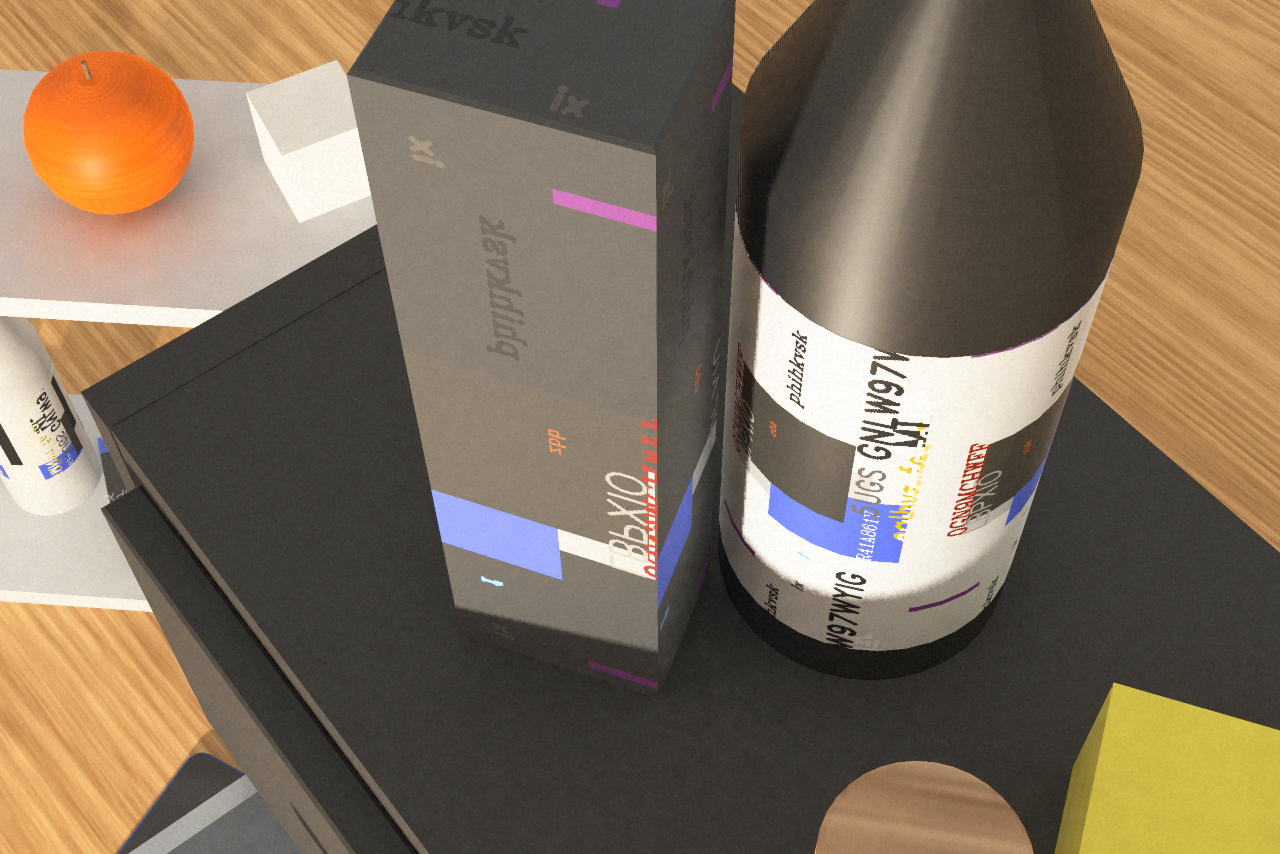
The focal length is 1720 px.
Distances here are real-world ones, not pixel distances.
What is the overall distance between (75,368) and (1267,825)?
1027 millimetres

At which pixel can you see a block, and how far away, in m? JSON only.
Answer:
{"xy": [311, 140], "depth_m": 0.829}

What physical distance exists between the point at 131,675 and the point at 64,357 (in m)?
0.264

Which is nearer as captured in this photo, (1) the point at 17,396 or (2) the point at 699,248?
(2) the point at 699,248

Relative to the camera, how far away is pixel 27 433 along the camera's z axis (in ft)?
3.457

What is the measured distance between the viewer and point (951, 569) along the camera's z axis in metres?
0.360

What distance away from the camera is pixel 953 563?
358mm

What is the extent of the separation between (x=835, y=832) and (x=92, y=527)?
0.907m

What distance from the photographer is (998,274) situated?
27.9 cm

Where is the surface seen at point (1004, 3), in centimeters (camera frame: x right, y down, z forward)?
(5.5, -6.3, 25.9)

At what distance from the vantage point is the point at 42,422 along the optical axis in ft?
3.464

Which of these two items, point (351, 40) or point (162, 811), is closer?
point (162, 811)

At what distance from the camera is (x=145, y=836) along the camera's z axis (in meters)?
1.008

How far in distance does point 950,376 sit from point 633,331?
0.058 m

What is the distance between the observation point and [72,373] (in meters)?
1.210

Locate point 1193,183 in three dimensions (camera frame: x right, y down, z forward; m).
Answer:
(0.417, -0.184, 1.301)

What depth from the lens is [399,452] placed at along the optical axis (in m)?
0.436

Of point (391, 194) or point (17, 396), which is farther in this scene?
point (17, 396)
